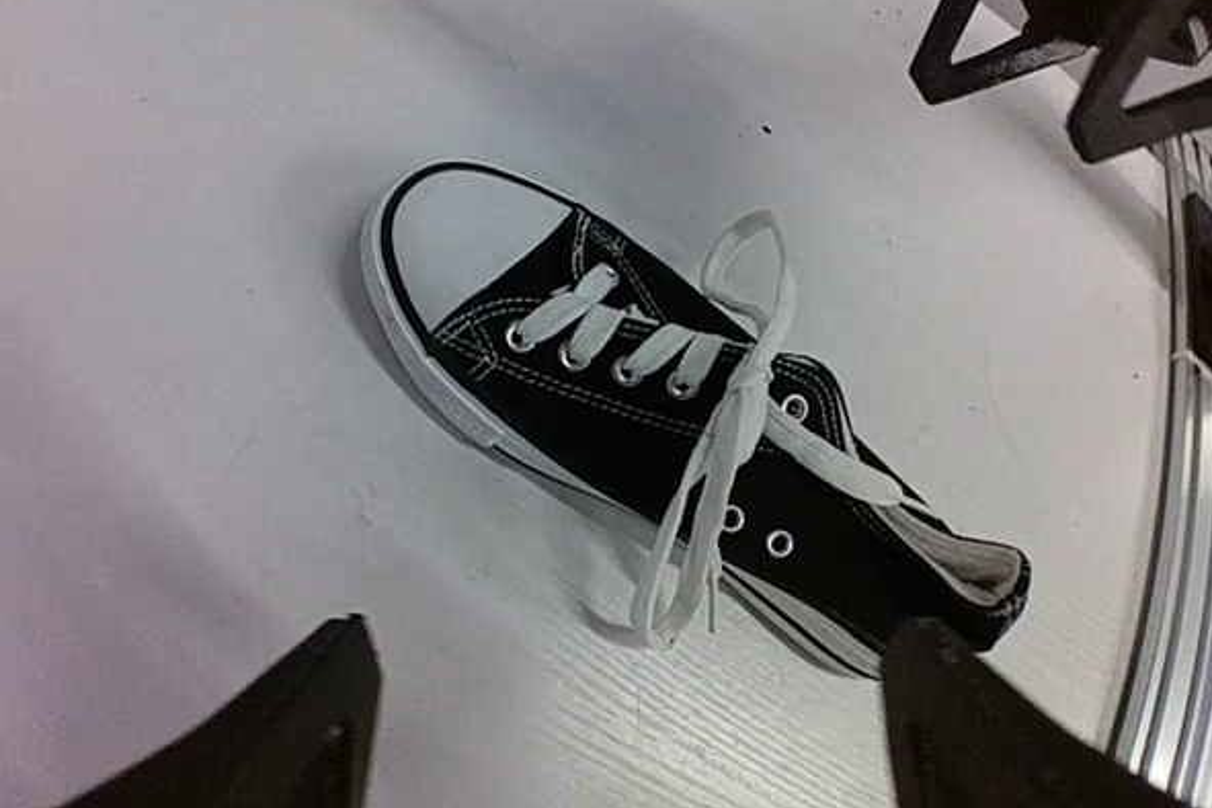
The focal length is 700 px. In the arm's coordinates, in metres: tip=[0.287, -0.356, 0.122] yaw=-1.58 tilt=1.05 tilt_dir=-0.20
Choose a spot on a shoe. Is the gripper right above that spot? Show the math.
Shoe: pixel (548, 337)
Where the gripper would land: (520, 679)
Error right in the picture ≈ -0.005 m, after correcting for the viewing angle (in raw pixels, the point is right of the landing spot)
Error up in the picture ≈ 0.095 m
Picture right, in the arm's axes = (cos(yaw), sin(yaw)) = (cos(-1.58), sin(-1.58)) = (-0.009, -1.000)
Picture up, in the arm's axes = (-sin(yaw), cos(yaw)) = (1.000, -0.009)
Move = error right × picture right + error up × picture up = -0.005 × (-0.009, -1.000) + 0.095 × (1.000, -0.009) = (0.095, 0.004) m
Target = tip + move = (0.287, -0.356) + (0.095, 0.004) = (0.382, -0.352) m
Length of the move = √(0.095² + 0.004²) = 0.095 m
Lined up (within 0.02 m)? 0.095 ≥ 0.02, so no
